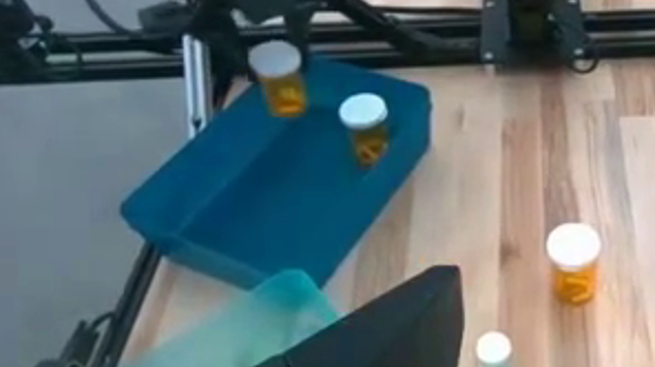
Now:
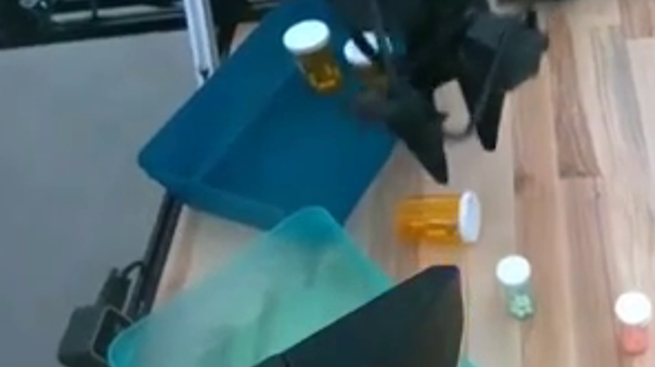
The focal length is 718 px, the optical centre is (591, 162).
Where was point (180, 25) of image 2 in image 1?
[178, 73]
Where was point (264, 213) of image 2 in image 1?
[244, 272]
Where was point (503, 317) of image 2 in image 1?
out of view
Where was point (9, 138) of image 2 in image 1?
out of view
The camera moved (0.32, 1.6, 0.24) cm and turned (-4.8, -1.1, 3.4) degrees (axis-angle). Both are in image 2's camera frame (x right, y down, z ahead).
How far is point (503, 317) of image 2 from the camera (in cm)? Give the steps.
Same point in image 1: out of view, so can't triangulate
Depth: about 60.6 cm
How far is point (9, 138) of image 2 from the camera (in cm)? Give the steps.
Same point in image 1: out of view, so can't triangulate
Depth: about 194.5 cm
